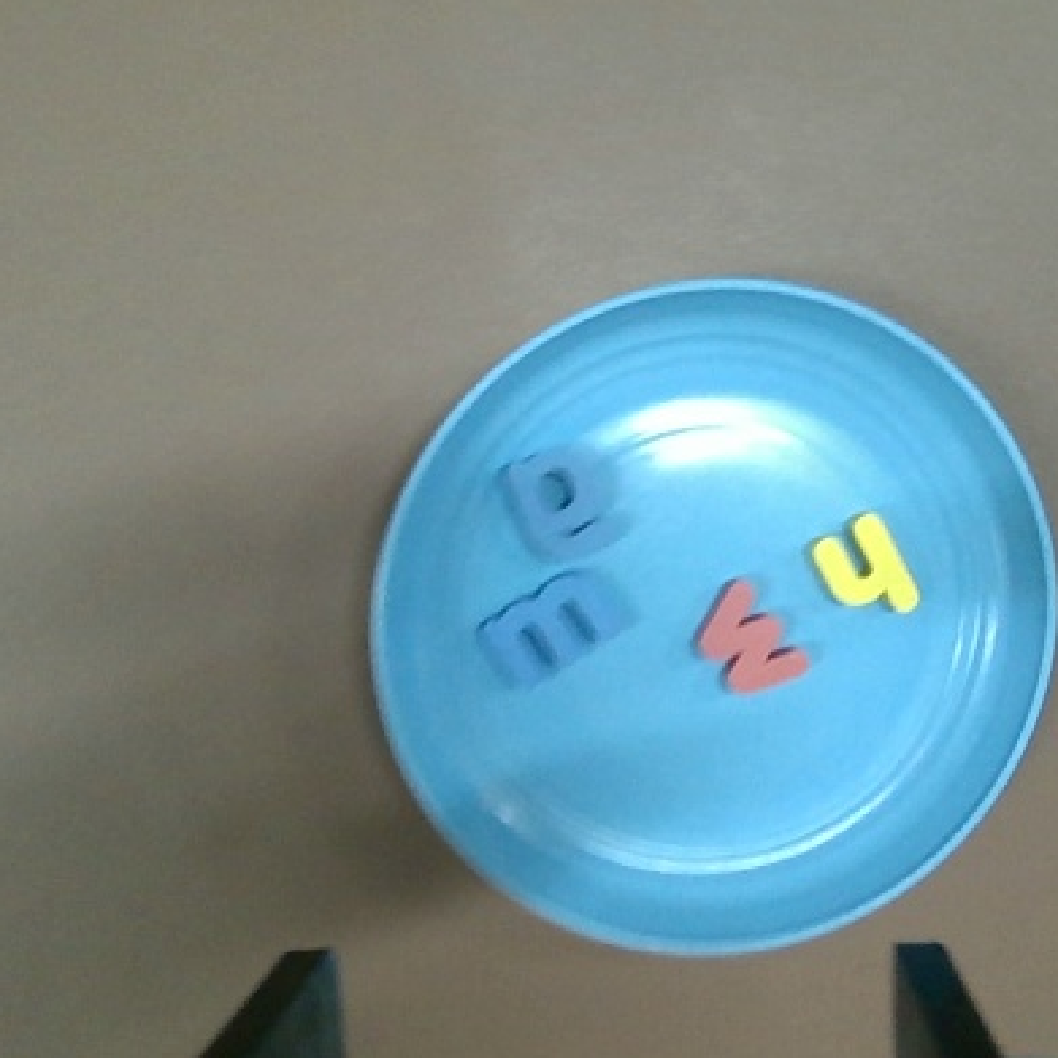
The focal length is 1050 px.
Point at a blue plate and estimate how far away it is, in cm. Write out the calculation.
Location: (696, 734)
Endpoints: (404, 772), (1024, 462)
Span in pixels = √((1024 - 404)² + (772 - 462)²) = 693 px
Physical span ≈ 19.7 cm
Depth = focal length × physical span / span in pixels = 1050 × 19.7 / 693 = 29.8 cm
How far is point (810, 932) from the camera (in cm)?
31.7
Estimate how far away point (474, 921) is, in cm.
33.0
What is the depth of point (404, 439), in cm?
30.1
